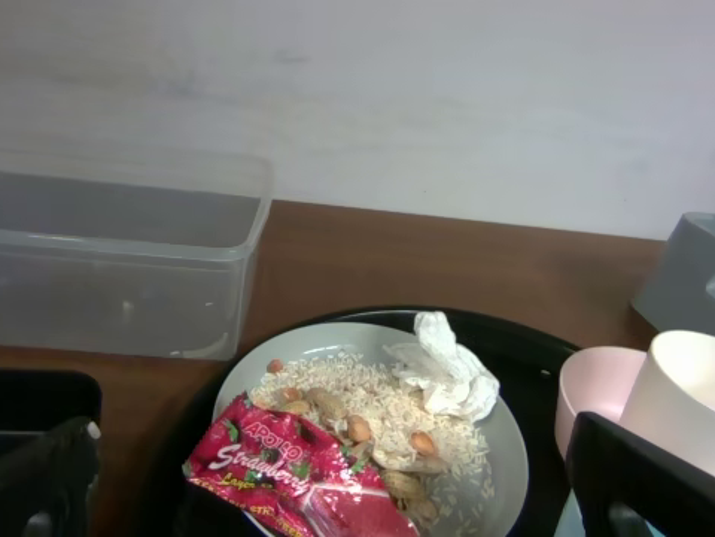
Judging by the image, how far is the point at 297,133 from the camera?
578mm

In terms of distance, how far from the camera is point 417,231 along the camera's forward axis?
0.591m

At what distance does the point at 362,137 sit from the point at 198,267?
35.0 centimetres

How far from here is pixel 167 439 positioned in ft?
0.858

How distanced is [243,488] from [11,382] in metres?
0.144

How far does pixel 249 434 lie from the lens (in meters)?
0.246

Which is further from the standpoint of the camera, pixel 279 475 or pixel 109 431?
pixel 109 431

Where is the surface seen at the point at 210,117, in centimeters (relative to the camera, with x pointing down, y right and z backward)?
(-17.8, -17.3, -56.3)

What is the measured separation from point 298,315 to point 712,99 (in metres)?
0.559

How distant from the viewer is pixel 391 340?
1.214 feet

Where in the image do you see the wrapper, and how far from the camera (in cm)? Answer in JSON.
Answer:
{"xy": [294, 470], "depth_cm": 24.2}

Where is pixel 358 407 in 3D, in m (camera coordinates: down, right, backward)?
(0.083, 0.000, -0.287)

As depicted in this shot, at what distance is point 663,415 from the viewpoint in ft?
0.859

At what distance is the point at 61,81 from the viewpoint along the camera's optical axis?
0.534 metres

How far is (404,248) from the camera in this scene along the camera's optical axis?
547mm

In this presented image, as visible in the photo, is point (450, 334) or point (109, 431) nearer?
point (109, 431)

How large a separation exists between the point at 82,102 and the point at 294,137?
0.248m
